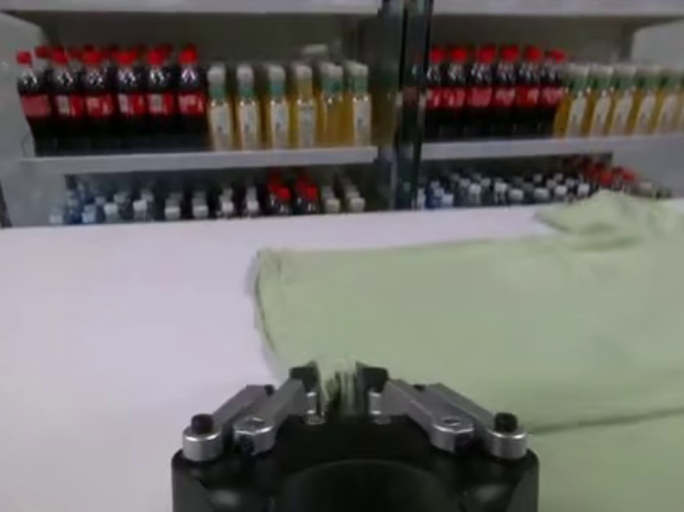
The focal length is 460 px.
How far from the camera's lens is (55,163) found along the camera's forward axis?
1.057m

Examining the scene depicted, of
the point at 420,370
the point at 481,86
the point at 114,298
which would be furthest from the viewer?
the point at 481,86

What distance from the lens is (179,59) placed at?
1068 mm

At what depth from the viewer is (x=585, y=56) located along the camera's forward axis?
1.632 meters

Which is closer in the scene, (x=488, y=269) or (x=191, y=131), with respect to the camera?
(x=488, y=269)

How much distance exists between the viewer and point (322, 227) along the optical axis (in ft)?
1.642

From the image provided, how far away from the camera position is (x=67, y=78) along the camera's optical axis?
1.021 metres

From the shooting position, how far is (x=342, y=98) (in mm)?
1191

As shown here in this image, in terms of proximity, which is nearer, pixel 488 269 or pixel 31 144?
pixel 488 269

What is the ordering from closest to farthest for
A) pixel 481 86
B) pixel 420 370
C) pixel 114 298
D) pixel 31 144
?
pixel 420 370 < pixel 114 298 < pixel 31 144 < pixel 481 86

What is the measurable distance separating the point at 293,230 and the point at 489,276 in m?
0.202

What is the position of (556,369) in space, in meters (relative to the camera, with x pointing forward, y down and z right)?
(0.306, 0.074, 0.139)

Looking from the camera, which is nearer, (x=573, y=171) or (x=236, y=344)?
(x=236, y=344)

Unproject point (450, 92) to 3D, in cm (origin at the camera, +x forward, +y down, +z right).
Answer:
(123.8, -43.0, 28.4)

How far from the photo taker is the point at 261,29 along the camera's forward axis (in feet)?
4.375

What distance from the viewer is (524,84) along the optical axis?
4.187 ft

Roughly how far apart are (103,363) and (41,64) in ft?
3.418

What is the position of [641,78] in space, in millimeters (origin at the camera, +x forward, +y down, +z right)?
(1348, -497, 838)

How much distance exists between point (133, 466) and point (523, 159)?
160.0 cm

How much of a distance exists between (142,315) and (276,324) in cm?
10.2

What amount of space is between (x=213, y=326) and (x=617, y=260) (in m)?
0.377

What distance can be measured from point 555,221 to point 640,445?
0.330 metres

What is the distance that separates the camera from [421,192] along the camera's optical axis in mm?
1361
